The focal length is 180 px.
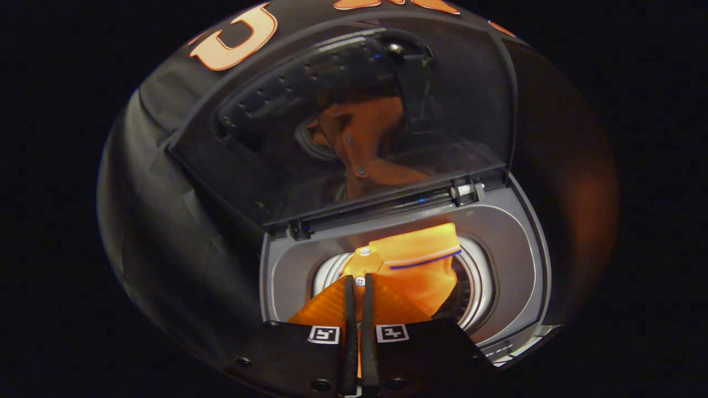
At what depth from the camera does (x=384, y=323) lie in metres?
0.072

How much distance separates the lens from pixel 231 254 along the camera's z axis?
14.70 inches

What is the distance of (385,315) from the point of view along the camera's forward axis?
0.081 metres

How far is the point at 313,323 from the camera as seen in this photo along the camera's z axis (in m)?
0.074
